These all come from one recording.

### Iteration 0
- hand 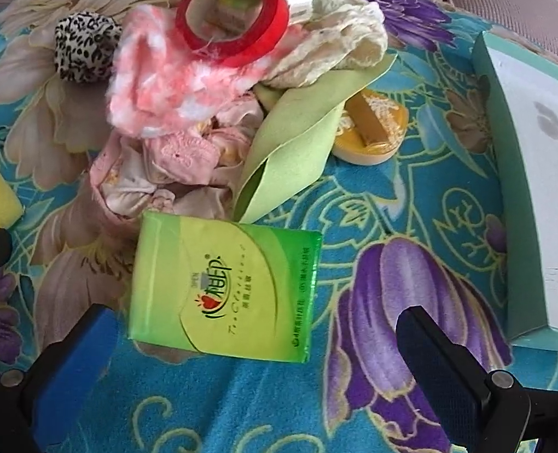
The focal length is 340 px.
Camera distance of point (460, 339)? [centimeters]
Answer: 12.7 centimetres
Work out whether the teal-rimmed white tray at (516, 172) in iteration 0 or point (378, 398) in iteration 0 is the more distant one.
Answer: the teal-rimmed white tray at (516, 172) in iteration 0

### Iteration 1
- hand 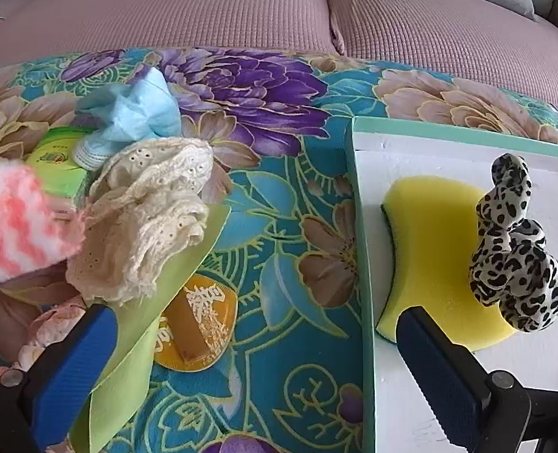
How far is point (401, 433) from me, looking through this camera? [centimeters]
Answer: 13.7 centimetres
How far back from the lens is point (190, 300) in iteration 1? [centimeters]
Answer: 15.6 centimetres
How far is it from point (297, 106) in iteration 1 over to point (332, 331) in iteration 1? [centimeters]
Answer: 17.6 centimetres

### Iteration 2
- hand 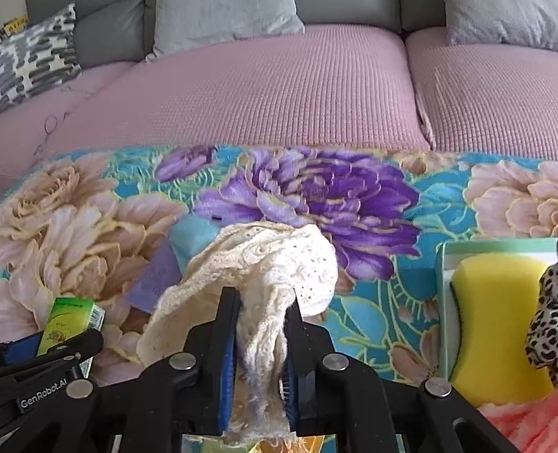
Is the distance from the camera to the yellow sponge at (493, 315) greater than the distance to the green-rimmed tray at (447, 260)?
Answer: nope
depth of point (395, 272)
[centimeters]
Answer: 23.2 centimetres
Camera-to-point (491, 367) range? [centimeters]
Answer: 14.2 centimetres
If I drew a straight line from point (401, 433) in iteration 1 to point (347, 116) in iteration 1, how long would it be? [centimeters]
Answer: 22.3 centimetres

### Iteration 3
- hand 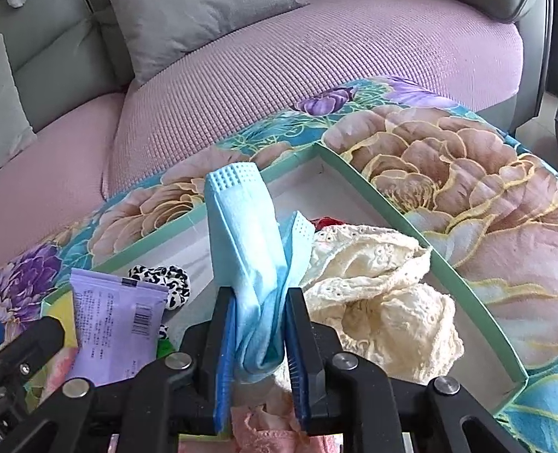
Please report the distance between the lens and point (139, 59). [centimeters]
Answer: 61.5 centimetres

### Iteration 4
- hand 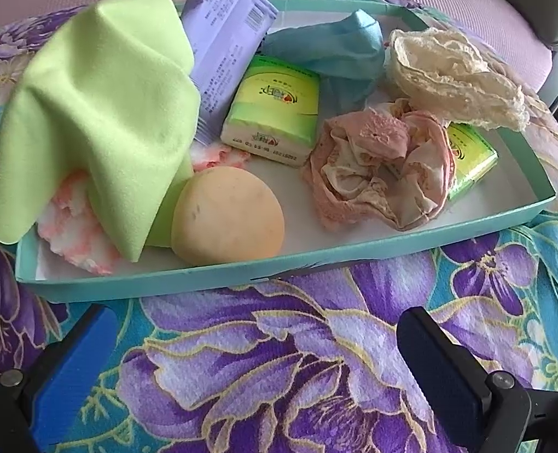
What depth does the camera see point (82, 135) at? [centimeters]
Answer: 9.8 centimetres
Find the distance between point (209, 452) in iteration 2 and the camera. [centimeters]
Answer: 15.3 centimetres
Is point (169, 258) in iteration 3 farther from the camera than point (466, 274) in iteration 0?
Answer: yep
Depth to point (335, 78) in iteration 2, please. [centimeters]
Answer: 47.1 centimetres
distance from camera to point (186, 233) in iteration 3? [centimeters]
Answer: 27.0 centimetres
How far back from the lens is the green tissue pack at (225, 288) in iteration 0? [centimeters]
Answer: 10.7 centimetres
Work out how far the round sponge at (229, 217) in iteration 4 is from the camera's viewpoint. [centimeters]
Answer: 13.8 centimetres
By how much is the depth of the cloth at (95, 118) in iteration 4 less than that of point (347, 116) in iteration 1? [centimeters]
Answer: 15.4 centimetres
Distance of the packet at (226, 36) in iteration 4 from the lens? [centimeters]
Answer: 15.4 centimetres
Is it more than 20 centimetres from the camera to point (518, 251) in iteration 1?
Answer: nope
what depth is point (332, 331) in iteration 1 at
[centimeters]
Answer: 16.8 centimetres
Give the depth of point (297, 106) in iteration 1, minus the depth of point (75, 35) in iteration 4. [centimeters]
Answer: 16.4 centimetres
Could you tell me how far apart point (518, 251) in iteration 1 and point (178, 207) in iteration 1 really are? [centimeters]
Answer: 14.6 centimetres
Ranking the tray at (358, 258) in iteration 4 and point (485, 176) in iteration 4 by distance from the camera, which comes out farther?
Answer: point (485, 176) in iteration 4
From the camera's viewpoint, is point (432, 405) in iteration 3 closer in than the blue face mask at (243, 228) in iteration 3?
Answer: yep
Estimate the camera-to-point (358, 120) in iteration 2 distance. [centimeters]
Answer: 39.7 centimetres
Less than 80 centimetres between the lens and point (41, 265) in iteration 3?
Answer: yep
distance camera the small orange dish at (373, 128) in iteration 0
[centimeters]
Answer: 15.2 centimetres
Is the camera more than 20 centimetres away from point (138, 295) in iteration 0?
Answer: nope
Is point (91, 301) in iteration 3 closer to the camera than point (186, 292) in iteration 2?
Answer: nope
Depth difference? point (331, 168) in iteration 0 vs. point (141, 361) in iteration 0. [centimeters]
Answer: 4.7 centimetres
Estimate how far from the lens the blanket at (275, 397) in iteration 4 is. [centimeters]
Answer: 12.8 centimetres
